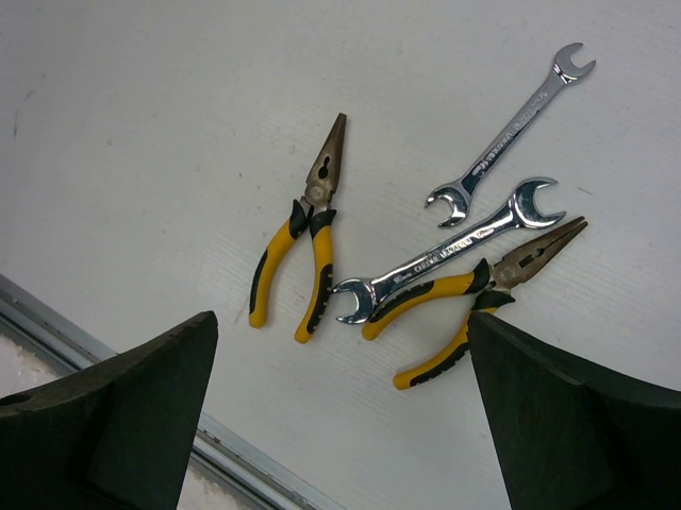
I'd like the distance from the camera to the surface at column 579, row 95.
273 millimeters

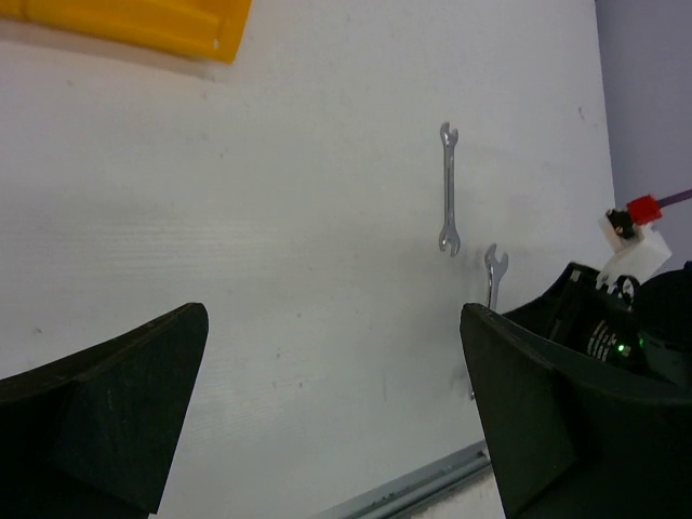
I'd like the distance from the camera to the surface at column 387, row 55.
434 millimeters

